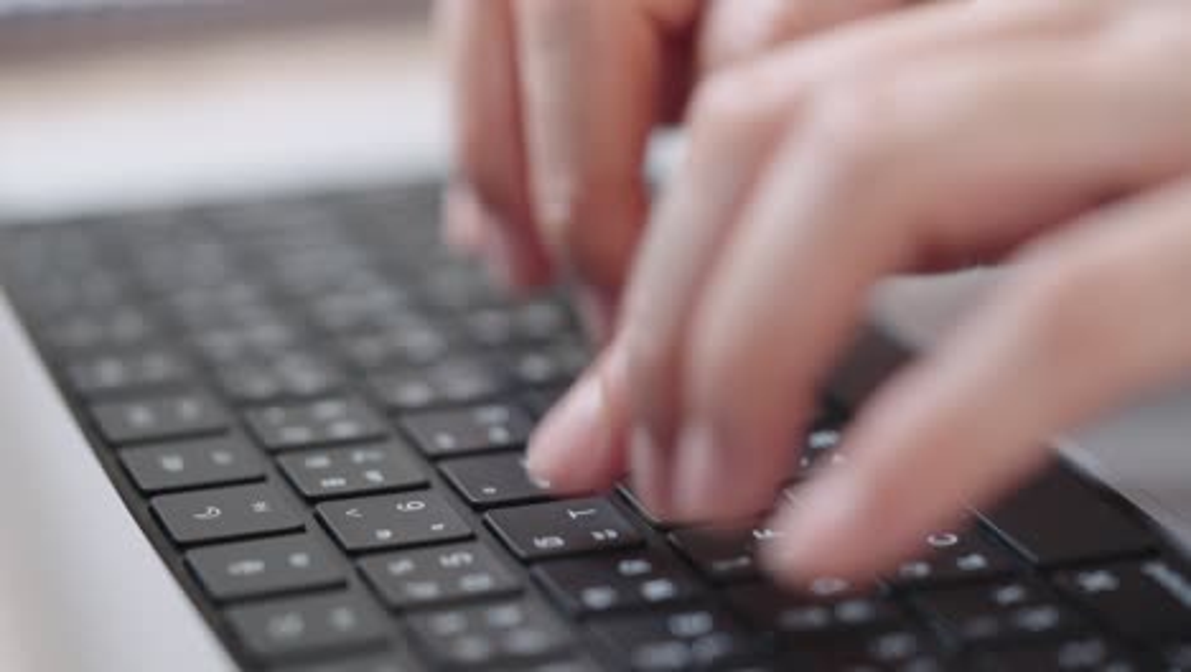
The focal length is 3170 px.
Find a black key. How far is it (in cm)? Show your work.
Position in the image: (1065, 523)
Endpoints: (983, 512), (1151, 538)
Apparent size = sqrt((1151 - 983)**2 + (538 - 512)**2) = 170 px
Real size ~ 1.6 cm
Depth = focal length * real size / apparent size = 3170 * 1.6 / 170 = 29.8 cm
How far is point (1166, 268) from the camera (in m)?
0.249
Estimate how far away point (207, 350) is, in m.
0.350
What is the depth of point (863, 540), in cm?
24.4
